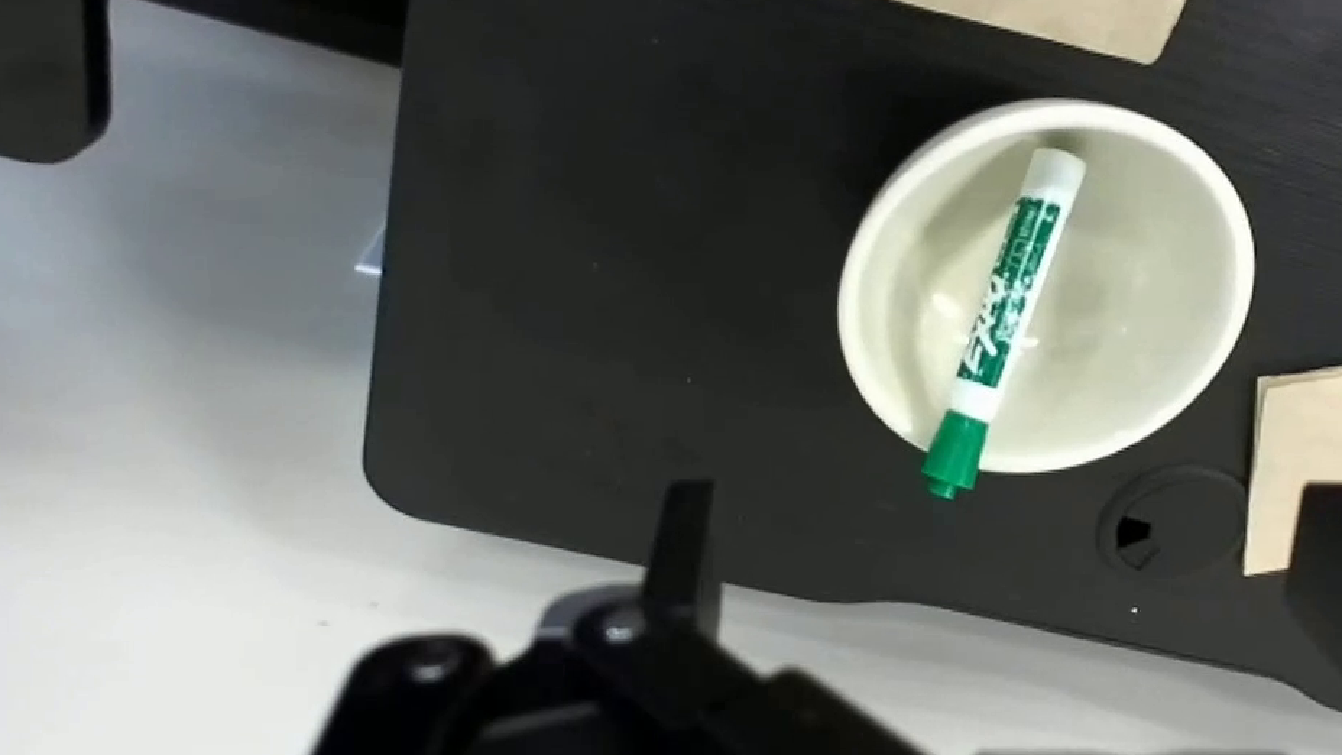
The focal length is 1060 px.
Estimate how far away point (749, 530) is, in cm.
45.8
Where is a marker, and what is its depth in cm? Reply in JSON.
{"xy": [1004, 311], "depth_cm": 33.4}
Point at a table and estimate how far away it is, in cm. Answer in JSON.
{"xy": [592, 355], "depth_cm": 40.9}
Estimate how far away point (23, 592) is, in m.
0.525
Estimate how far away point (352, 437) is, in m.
0.631
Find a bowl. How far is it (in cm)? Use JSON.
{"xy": [1150, 297], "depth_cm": 36.0}
